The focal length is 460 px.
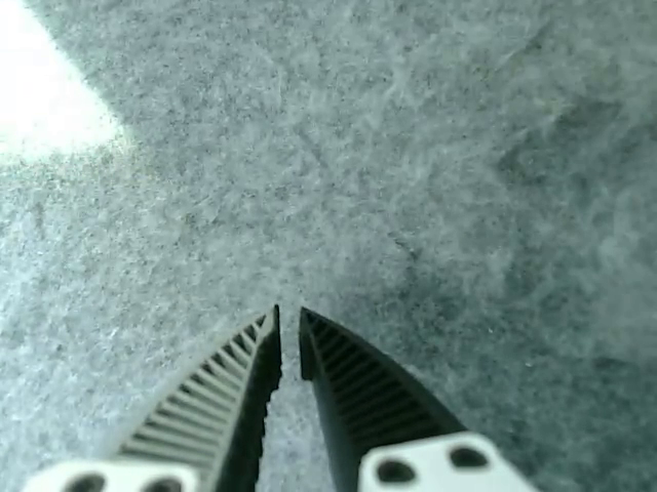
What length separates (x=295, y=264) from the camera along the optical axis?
5.99 inches

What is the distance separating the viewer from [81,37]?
0.643 ft

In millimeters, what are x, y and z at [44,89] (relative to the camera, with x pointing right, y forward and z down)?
(-118, 193, -66)

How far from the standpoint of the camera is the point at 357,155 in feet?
0.513

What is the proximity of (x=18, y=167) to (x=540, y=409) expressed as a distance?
206 millimetres

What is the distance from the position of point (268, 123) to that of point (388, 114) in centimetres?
4.3

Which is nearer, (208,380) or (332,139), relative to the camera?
(208,380)

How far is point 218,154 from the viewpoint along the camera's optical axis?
168mm

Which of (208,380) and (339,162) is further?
(339,162)

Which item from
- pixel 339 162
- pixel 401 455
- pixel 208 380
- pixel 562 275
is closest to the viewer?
pixel 401 455

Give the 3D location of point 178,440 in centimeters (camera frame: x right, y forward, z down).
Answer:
(-2.6, 8.1, 3.4)

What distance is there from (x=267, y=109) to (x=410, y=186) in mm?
60

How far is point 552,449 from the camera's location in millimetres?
125

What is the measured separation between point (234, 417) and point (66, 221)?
128mm

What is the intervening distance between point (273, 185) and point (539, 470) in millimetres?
117

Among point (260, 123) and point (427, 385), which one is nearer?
point (427, 385)

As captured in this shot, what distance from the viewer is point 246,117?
16.9 cm

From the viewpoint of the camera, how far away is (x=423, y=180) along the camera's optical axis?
150 millimetres

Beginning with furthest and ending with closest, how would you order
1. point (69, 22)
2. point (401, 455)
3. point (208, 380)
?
point (69, 22)
point (208, 380)
point (401, 455)

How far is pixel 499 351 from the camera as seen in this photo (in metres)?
0.134

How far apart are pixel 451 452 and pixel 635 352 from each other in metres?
0.084

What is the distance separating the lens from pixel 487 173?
146 millimetres

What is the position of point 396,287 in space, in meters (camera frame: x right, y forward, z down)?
(0.021, 0.144, 0.012)
